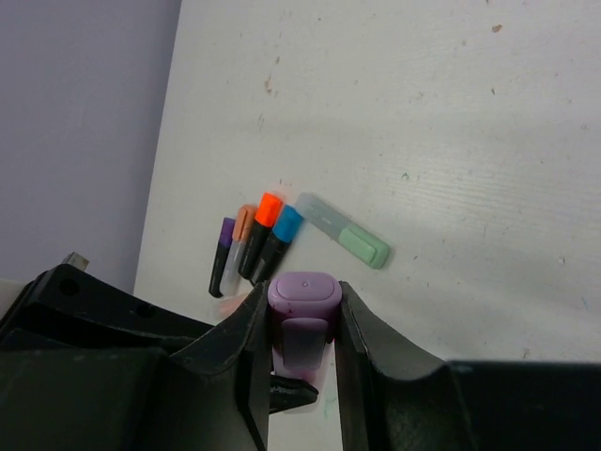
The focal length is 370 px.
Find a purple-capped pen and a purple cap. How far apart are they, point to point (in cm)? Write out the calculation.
Purple-capped pen: at (223, 243), depth ≈ 46.9 cm
Purple cap: at (228, 223), depth ≈ 46.7 cm
Difference across the image ≈ 2.7 cm
Depth difference = 46.9 − 46.7 = 0.2 cm
Total distance = √(difference across the image² + depth difference²) = √(2.7² + 0.2²) = 2.7 cm
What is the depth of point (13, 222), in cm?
57.9
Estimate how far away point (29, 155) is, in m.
0.575
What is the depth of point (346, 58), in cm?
36.9
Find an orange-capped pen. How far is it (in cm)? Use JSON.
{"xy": [269, 206], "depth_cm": 41.2}
